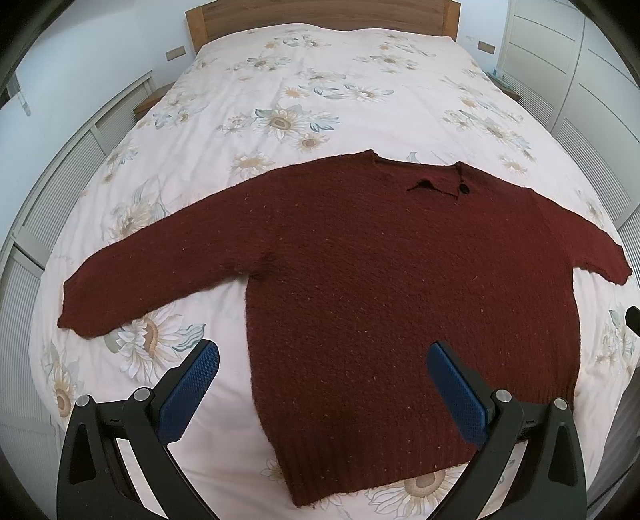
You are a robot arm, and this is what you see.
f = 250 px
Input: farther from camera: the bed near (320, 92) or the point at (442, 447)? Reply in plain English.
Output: Comparing the point at (442, 447) and the bed near (320, 92), the more distant object is the bed near (320, 92).
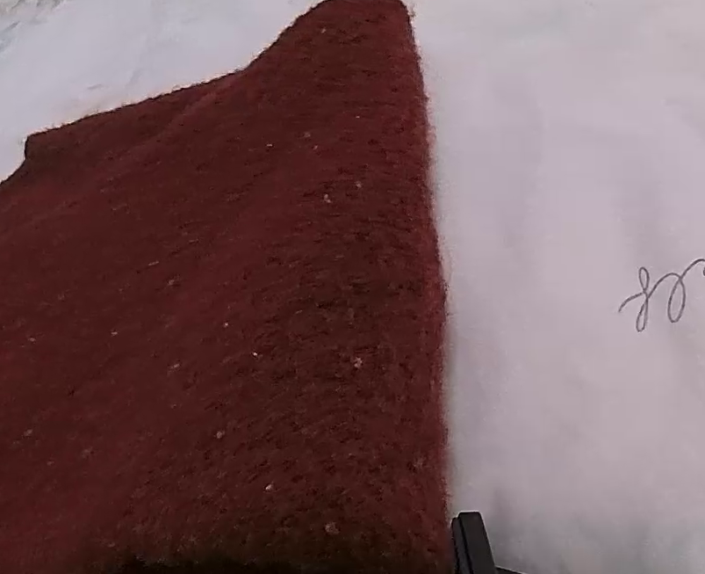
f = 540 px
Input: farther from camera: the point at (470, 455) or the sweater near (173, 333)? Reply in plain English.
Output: Comparing the sweater near (173, 333) and the point at (470, 455), the more distant object is the sweater near (173, 333).
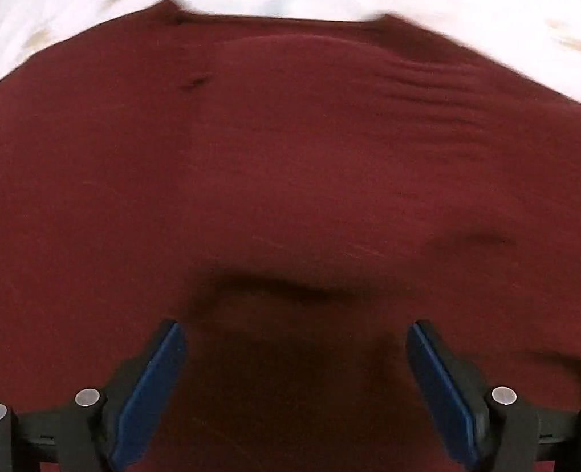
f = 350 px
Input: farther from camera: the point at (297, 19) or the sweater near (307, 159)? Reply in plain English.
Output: Comparing the sweater near (307, 159) and the point at (297, 19), the more distant object is the point at (297, 19).
